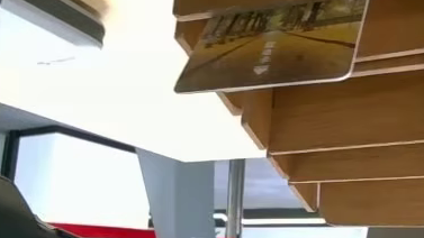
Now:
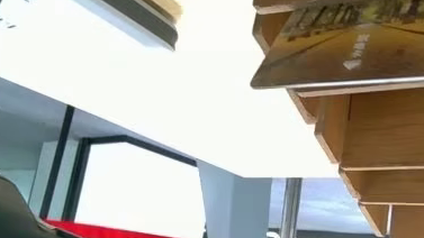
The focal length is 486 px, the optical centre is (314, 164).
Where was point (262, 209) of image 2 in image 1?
[206, 192]
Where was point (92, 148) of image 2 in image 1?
[22, 140]
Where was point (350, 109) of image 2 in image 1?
[273, 98]
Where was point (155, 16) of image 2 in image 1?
[81, 13]
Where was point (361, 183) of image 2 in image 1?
[288, 165]
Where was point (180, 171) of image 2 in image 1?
[117, 159]
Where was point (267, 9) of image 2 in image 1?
[186, 17]
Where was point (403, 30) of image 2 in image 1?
[303, 37]
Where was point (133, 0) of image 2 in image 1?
out of view
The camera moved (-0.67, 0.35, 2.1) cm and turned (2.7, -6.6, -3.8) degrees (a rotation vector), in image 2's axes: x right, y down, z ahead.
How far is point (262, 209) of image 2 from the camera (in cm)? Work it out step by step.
Same point in image 1: (206, 192)
Lens distortion: small
Without the rotation = (206, 192) rotated by (-2.7, 6.6, 3.8) degrees = (261, 209)
Disparity in x = 261 - 262 = -1 px, too small to triangulate
Depth: about 164.1 cm
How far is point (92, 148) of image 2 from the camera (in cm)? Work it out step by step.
Same point in image 1: (22, 140)
Lens distortion: small
Without the rotation = (22, 140) rotated by (-2.7, 6.6, 3.8) degrees = (95, 147)
Disparity in x = 95 - 92 = 3 px, too small to triangulate
Depth: about 375.3 cm
